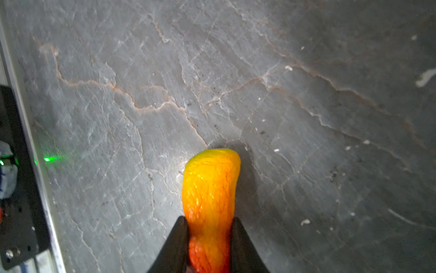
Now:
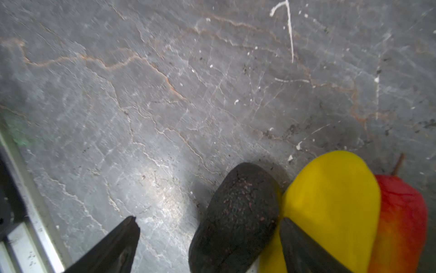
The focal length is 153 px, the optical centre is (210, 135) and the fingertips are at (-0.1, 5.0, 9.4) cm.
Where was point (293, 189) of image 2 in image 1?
out of view
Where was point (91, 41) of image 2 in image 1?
[123, 66]
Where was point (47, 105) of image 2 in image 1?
[73, 136]
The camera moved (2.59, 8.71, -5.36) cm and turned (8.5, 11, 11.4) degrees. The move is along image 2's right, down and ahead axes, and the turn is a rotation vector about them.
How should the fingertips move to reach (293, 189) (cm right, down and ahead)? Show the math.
Same point in image 1: out of view, so can't triangulate
Depth ≈ 10.7 cm
Right of the camera ≈ 5.8 cm
Down from the camera ≈ 3.5 cm
Offset = (right, down, depth) − fingertips = (5.8, 3.5, 10.7) − (-0.1, 5.0, 9.4) = (5.9, -1.5, 1.3) cm
Between the fingers? no
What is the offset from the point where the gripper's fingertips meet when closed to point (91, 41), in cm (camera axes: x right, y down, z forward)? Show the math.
Same point in image 1: (123, 66)
Lens distortion: small
Without the rotation = (123, 66) rotated by (-8.5, -11, -11.4) degrees = (73, 107)
Parallax in y = 107 − 41 = 66 px
Pixels from centre = 107 − 135 = -28 px
Depth = (focal length × move down − pixels from centre × move ahead) / parallax = (153 × 8.71 − (-28) × (-5.36)) / 66 = (1332.63 − 150.08) / 66 = 1182.55 / 66 = 17.9 cm
Right of the camera ≈ -13.8 cm
Down from the camera ≈ -10.3 cm
Offset = (right, down, depth) − fingertips = (-13.8, -10.3, 17.9) − (-0.1, 5.0, 9.4) = (-13.7, -15.3, 8.5) cm
Between the fingers? no
